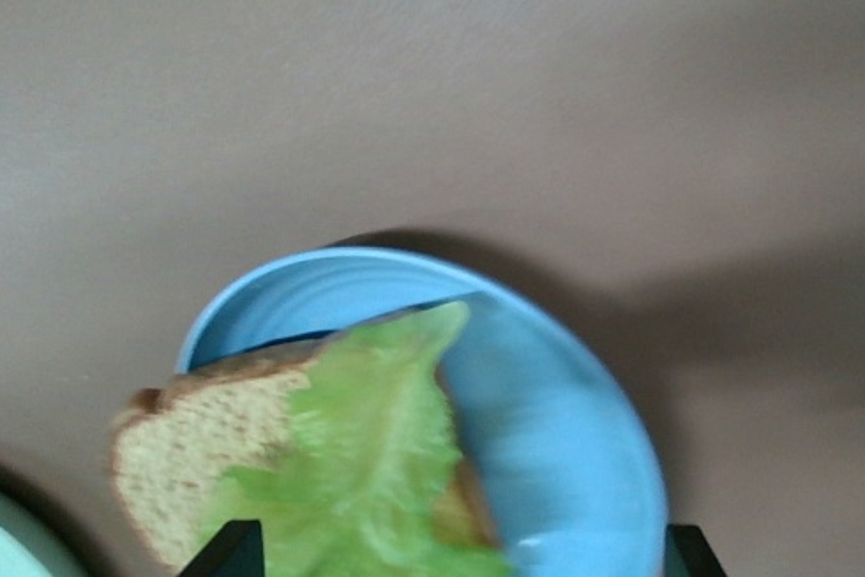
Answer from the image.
If the camera were level and pointing due north, would the blue plate at x=567, y=431 be toward the west or east?
East.
In the camera's view, would moving the gripper a little to the left bring it sideways nearer to the ruffled green lettuce leaf at x=362, y=510?
Yes.
